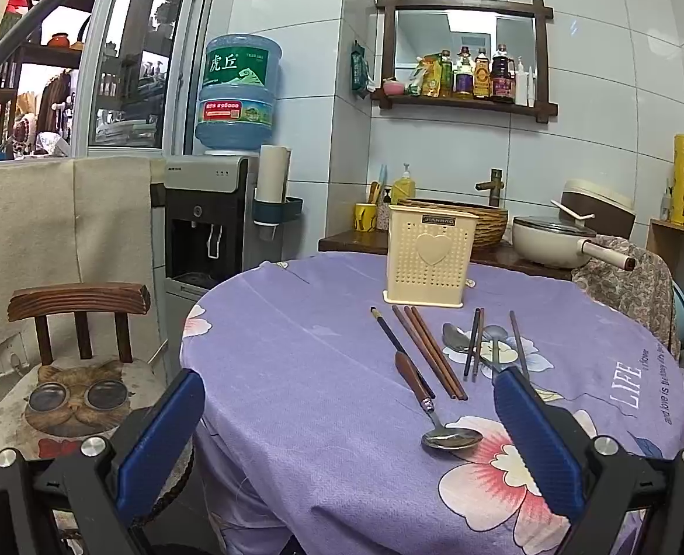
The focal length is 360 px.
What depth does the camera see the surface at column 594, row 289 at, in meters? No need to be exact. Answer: Around 0.85 meters.
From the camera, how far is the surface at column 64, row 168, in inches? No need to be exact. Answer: Around 28 inches.
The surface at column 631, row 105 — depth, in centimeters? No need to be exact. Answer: Around 101 centimeters.
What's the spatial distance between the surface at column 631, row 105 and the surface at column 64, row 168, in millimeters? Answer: Around 2025 millimeters.
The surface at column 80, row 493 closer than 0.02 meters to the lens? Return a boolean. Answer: False
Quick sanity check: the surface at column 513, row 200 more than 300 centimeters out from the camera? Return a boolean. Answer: False
